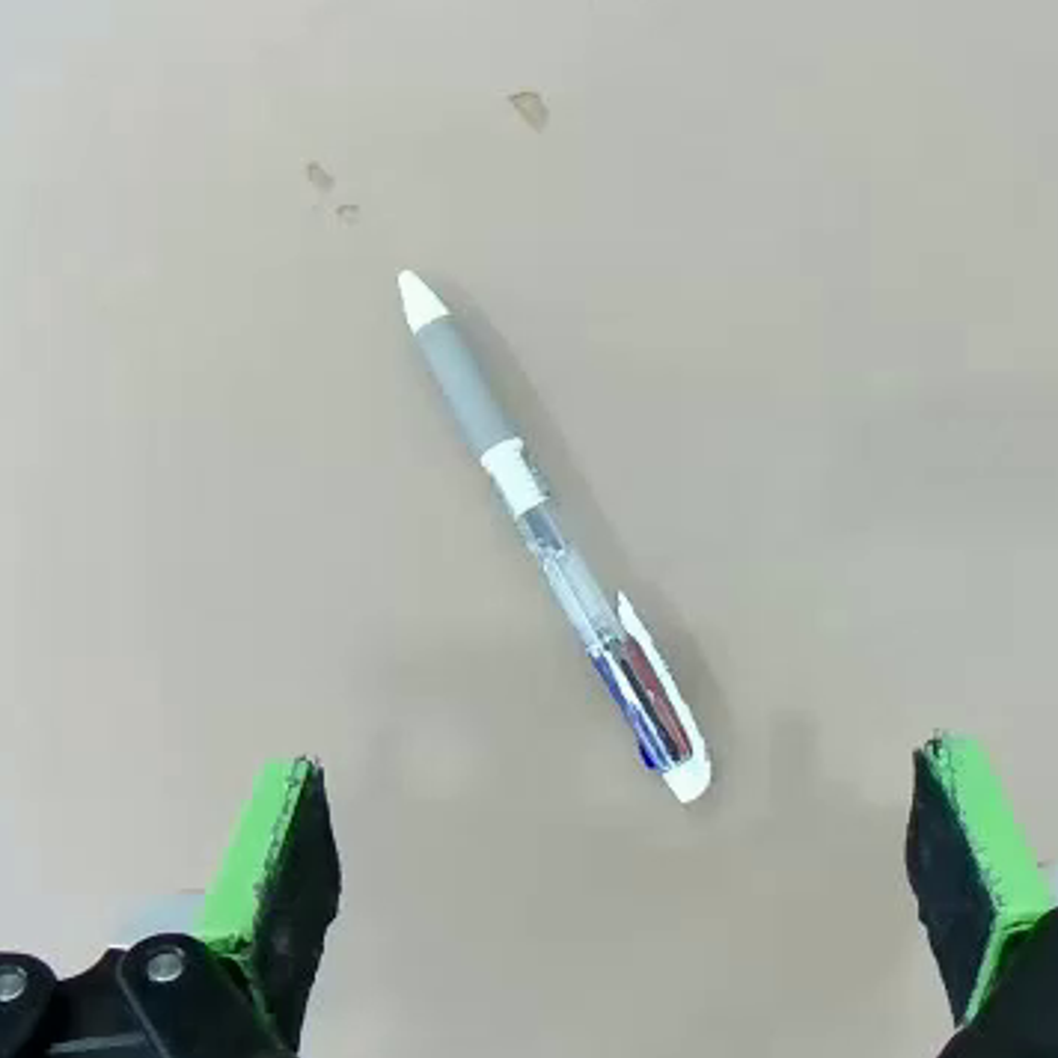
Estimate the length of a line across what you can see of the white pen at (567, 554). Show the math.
Real size ~ 13.9 cm
Endpoints: (409, 271), (700, 793)
Size in pixels = sqrt((700 - 409)**2 + (793 - 271)**2) = 598 px
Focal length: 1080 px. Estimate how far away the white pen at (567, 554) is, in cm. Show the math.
Distance = focal length * real size / size in pixels = 1080 * 13.9 / 598 = 25.1 cm
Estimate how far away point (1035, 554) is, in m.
0.233
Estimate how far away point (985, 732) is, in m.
0.230
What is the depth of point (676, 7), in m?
0.260
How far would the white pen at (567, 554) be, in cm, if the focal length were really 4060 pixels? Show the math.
Distance = focal length * real size / size in pixels = 4060 * 13.9 / 598 = 94.4 cm
